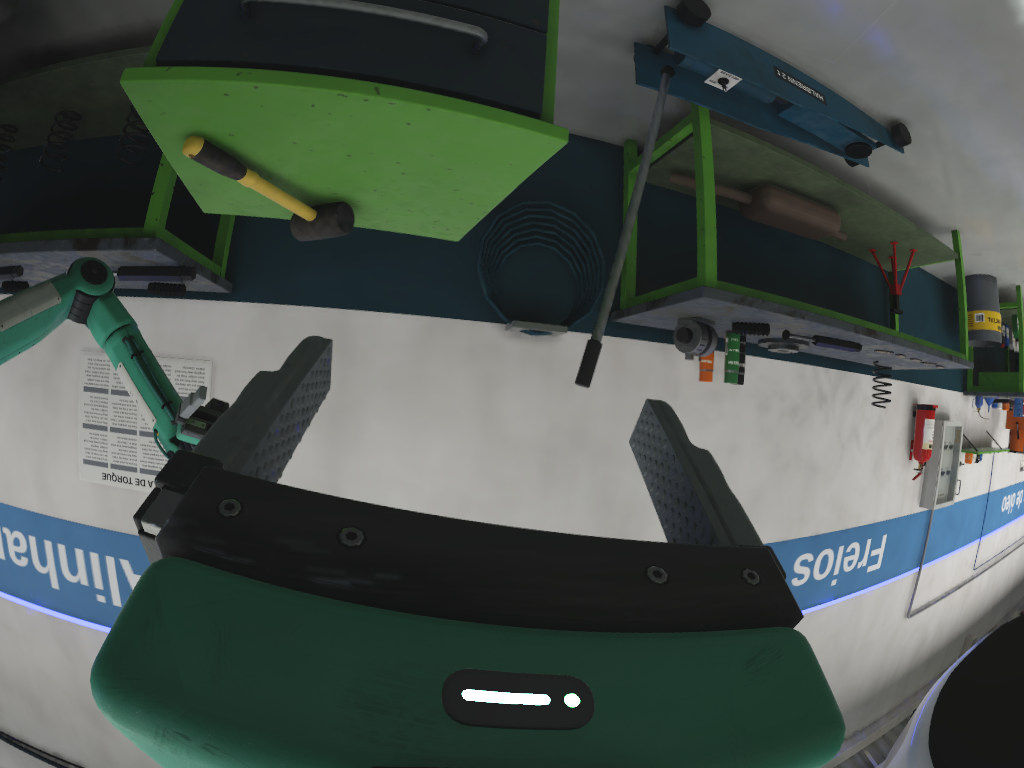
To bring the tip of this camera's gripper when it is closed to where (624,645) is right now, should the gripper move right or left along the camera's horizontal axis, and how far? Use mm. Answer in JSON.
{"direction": "right", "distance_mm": 24}

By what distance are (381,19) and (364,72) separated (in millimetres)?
79

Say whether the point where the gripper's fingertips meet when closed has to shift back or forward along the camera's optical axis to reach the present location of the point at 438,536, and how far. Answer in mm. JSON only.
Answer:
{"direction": "back", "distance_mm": 92}

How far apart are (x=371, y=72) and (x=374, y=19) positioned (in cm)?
7.7

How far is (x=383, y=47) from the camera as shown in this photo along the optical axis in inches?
15.82

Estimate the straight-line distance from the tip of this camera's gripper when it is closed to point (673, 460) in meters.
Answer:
0.066

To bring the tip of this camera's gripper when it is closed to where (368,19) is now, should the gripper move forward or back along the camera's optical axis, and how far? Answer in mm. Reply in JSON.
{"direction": "forward", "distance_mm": 228}

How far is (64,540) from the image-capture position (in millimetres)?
1302

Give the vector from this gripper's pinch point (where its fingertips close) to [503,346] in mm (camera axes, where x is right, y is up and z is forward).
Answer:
(-23, 142, 1599)

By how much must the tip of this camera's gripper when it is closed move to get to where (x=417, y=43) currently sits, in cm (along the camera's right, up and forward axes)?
(-9.3, 36.9, 25.0)

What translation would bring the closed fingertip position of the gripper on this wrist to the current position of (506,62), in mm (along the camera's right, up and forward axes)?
(2, 366, 289)

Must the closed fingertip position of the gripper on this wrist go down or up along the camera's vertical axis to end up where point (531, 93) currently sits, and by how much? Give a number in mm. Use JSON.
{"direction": "up", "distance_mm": 328}

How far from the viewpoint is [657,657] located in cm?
5.8

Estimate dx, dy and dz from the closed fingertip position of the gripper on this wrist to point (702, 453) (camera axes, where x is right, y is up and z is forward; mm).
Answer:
(67, -18, -26)

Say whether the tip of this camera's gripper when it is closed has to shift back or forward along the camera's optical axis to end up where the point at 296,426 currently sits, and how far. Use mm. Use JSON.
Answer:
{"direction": "back", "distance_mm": 40}

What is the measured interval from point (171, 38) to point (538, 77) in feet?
1.364

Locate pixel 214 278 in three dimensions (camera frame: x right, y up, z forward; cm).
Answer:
(-96.8, 34.3, 131.8)

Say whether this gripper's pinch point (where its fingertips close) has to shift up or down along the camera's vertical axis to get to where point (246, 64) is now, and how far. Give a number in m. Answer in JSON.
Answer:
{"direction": "up", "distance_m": 0.327}

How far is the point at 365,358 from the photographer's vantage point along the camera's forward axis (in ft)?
5.384

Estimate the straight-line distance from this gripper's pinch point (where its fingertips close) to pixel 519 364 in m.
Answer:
1.616
